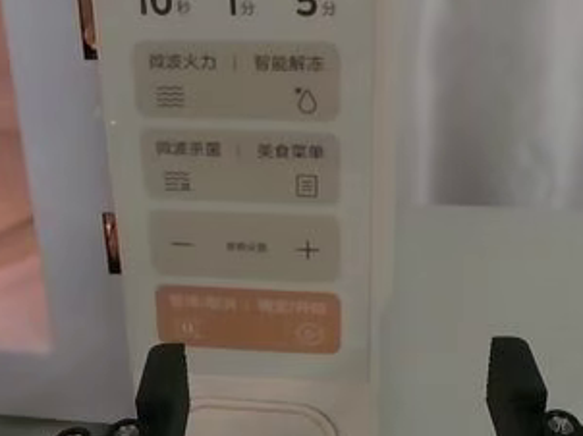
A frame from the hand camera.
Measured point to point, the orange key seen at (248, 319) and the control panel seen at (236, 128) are 0.065 metres apart.
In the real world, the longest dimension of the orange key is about 0.059 metres.
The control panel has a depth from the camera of 0.219 metres.
